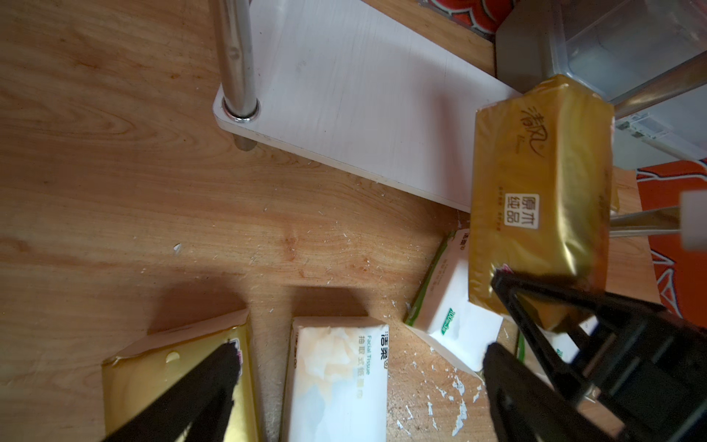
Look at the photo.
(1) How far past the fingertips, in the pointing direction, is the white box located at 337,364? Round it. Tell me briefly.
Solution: Still 0.07 m.
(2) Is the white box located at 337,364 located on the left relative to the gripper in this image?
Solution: Yep.
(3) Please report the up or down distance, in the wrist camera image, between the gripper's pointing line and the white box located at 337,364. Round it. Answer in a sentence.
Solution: It's 0.12 m down.
